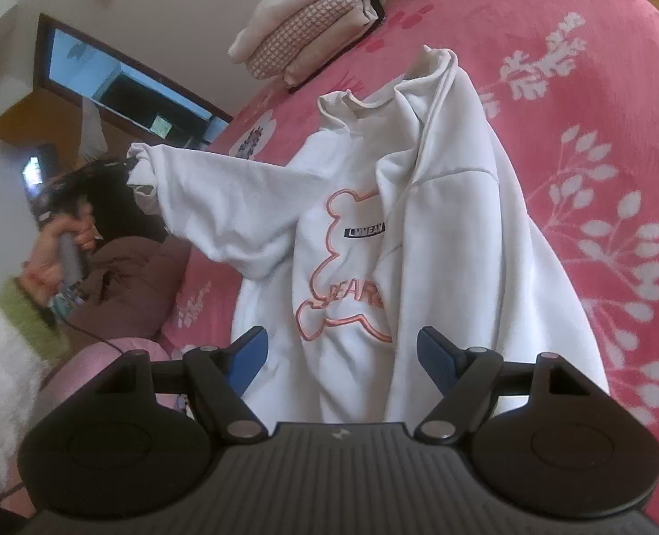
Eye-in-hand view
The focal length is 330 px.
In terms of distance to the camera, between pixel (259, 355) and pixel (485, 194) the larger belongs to pixel (485, 194).
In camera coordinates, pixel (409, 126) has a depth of 0.27 m.
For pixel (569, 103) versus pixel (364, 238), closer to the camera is pixel (569, 103).
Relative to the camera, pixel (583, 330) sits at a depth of 0.14 m.
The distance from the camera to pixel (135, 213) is 0.90 m.
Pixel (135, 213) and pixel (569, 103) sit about 1.07 m from each other.
